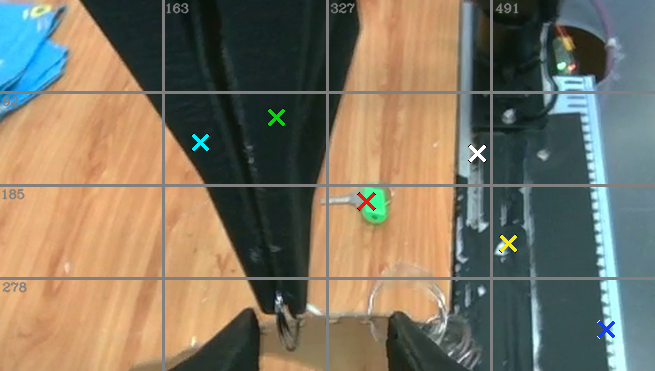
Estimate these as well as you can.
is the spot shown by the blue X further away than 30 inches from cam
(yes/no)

No

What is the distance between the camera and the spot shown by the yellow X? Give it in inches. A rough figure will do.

Seen from the camera, the spot shown by the yellow X lies at a depth of 20 inches.

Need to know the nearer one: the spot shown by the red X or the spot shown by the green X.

For the spot shown by the red X versus the spot shown by the green X, closer to the camera is the spot shown by the green X.

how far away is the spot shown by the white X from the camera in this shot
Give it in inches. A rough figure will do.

The depth at the spot shown by the white X is 22 inches.

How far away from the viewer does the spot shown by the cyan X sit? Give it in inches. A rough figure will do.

The camera sees the spot shown by the cyan X at a depth of 4 inches.

